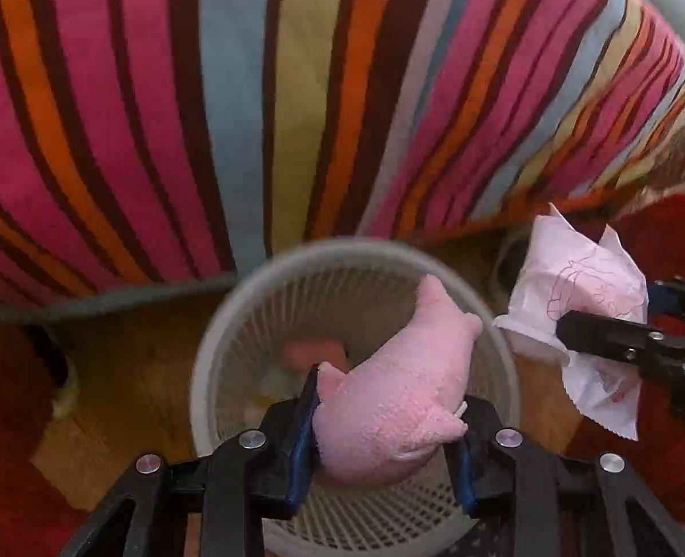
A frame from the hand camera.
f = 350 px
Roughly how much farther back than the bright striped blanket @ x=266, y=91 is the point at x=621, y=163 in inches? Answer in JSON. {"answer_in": 9.0}
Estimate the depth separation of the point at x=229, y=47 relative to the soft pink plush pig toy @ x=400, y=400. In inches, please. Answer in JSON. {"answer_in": 2.2}
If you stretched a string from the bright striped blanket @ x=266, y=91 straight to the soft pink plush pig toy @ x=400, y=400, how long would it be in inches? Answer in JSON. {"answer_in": 6.4}
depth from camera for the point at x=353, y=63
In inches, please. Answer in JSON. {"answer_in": 6.5}
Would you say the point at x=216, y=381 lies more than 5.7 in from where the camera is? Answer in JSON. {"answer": true}
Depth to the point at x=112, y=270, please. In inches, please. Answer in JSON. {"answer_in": 9.3}
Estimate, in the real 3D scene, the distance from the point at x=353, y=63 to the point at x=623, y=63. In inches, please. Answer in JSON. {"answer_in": 10.6}
